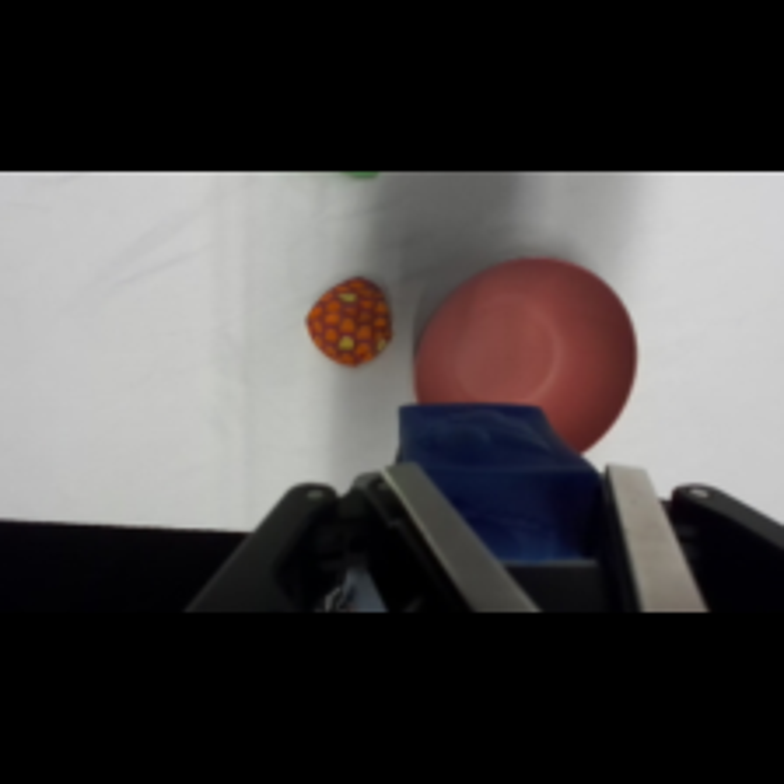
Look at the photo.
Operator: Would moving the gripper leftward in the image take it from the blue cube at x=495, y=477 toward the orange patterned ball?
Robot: yes
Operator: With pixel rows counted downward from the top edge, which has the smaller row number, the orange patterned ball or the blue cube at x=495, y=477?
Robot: the orange patterned ball
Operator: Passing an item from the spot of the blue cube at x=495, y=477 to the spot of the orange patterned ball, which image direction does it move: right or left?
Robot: left
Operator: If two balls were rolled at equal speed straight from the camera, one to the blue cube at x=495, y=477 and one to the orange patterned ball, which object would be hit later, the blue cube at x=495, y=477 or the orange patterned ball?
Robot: the orange patterned ball
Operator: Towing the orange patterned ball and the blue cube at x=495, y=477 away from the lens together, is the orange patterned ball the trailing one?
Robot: no
